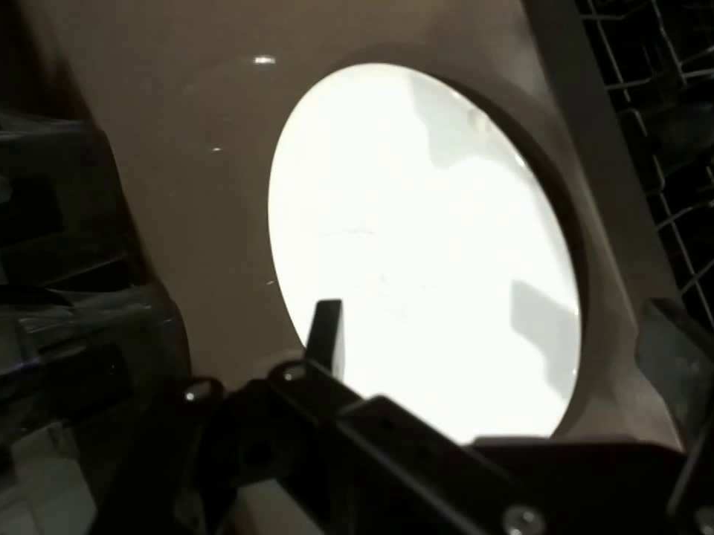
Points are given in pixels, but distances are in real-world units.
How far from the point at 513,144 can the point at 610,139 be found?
0.045 meters

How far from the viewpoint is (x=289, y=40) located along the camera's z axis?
29.8 centimetres

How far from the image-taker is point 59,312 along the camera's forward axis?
49.3cm

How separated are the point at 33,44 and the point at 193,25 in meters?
0.389

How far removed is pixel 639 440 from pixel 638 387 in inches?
0.90

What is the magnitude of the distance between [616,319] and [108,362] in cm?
47.3

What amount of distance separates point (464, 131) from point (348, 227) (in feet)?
0.327

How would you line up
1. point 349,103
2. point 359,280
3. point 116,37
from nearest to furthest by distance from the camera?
1. point 349,103
2. point 359,280
3. point 116,37

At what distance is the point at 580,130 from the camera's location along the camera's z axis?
19.6 cm

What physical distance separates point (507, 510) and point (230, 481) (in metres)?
0.064

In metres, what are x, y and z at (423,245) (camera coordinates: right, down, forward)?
(0.031, -0.010, 0.253)

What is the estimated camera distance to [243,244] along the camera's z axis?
0.410 m

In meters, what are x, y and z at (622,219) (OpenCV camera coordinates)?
(0.101, -0.018, 0.201)

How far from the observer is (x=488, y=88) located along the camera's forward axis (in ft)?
0.692

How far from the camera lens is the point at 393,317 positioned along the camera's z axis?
0.287 meters

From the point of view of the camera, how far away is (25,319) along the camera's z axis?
482mm

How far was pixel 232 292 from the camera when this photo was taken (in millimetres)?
451

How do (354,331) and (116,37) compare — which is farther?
(116,37)

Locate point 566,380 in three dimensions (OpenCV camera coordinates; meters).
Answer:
(0.082, 0.044, 0.207)

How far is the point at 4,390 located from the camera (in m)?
0.485

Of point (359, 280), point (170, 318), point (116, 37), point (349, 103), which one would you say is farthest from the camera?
point (170, 318)

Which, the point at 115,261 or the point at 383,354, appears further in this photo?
the point at 115,261

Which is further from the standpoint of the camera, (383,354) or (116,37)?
(116,37)
